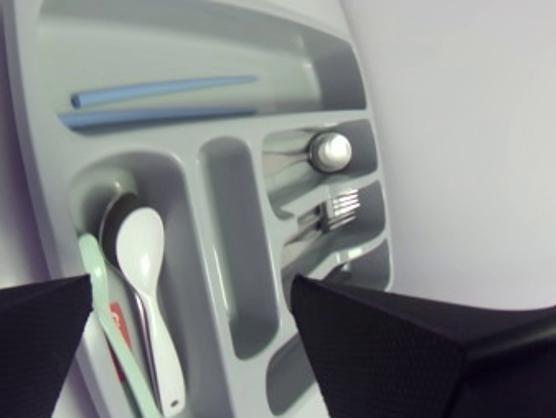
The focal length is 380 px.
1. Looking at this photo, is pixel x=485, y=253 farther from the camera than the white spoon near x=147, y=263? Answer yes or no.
Yes
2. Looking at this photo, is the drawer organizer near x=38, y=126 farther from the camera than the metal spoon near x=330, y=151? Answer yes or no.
No
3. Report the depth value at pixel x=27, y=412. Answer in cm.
Looks like 5.9 cm.
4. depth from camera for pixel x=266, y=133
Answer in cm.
Estimated at 21.9 cm.
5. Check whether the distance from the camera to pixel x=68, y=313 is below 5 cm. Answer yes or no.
No
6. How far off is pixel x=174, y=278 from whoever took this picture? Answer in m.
Close to 0.185 m.
